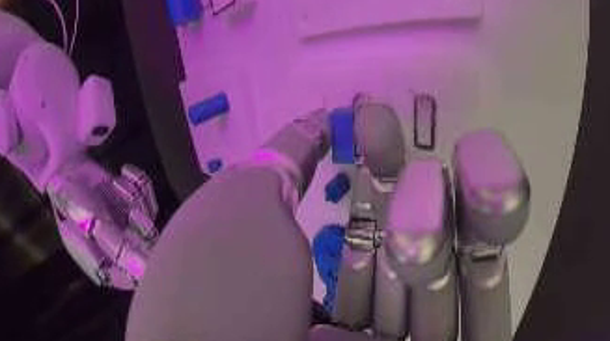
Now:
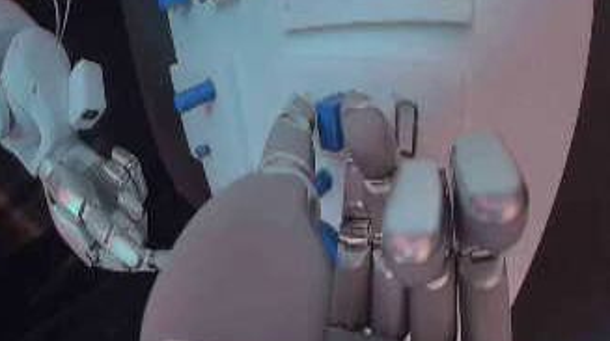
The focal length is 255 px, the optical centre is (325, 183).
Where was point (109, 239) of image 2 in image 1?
[120, 256]
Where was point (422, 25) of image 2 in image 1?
[435, 24]
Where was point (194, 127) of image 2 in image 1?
[206, 143]
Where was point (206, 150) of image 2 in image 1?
[217, 164]
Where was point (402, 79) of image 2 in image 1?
[418, 77]
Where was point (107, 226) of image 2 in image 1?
[118, 243]
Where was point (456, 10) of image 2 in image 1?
[467, 7]
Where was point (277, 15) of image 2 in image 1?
[292, 25]
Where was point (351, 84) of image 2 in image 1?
[368, 86]
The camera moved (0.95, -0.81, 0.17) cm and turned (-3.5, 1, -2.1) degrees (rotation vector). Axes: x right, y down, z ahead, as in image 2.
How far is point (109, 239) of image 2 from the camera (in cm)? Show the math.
In image 1: (120, 256)
Lens distortion: too large to triangulate
Estimated depth ≈ 18.6 cm
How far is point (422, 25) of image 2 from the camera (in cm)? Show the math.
In image 1: (435, 24)
Lens distortion: too large to triangulate
Estimated depth ≈ 10.1 cm
